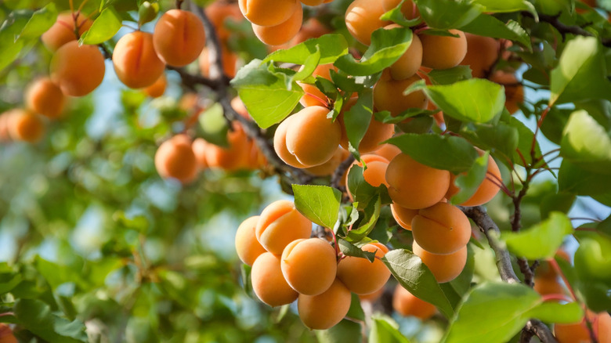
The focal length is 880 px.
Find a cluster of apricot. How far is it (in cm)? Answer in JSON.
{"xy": [305, 266], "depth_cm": 66.1}
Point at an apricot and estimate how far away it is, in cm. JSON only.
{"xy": [415, 182], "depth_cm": 62.6}
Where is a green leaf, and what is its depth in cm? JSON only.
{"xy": [437, 150], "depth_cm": 59.2}
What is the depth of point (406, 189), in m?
0.629
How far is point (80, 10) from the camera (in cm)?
85.9
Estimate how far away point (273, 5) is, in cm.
69.9
